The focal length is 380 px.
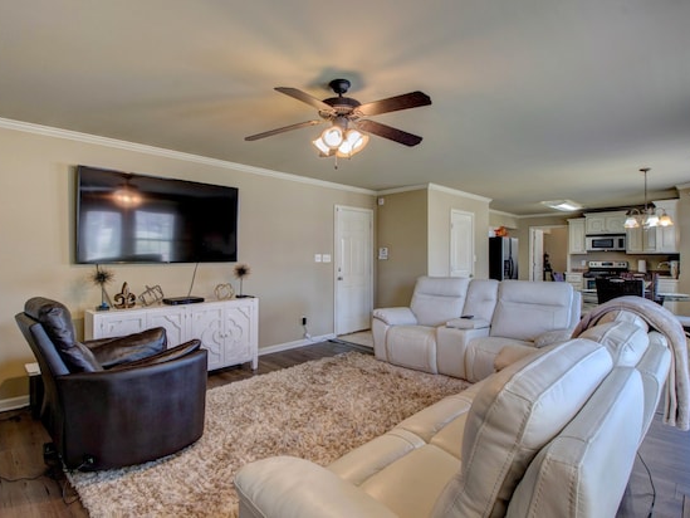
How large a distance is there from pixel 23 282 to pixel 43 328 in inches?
63.4

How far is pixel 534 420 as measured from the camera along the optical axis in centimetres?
84

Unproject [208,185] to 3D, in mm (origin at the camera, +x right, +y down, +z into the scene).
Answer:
(-1548, -830, 4238)

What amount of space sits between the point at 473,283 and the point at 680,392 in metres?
2.44

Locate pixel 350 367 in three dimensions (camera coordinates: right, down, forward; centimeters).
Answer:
(5, 119, 413)

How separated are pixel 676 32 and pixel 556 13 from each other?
2.29ft

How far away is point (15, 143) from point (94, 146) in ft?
1.89

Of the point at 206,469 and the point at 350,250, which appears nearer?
the point at 206,469

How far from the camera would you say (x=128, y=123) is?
3.18m

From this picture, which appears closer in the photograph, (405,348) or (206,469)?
(206,469)

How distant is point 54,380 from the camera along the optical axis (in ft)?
6.85

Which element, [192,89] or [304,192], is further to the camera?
[304,192]

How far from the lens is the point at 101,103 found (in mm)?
2764

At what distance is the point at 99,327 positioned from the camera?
3.20 m

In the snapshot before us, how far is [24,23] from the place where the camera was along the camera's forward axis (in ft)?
6.00

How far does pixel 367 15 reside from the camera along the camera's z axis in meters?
1.77

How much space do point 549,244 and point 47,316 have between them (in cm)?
1106

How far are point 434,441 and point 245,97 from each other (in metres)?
2.46

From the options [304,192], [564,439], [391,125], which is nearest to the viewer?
[564,439]

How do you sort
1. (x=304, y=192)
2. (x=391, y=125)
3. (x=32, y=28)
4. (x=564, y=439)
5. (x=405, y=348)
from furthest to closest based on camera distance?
(x=304, y=192) → (x=405, y=348) → (x=391, y=125) → (x=32, y=28) → (x=564, y=439)

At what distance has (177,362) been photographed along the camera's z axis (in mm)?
2338

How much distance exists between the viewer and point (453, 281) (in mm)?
4424

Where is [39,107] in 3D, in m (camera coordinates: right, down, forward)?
(-2.31, -1.14, 2.83)
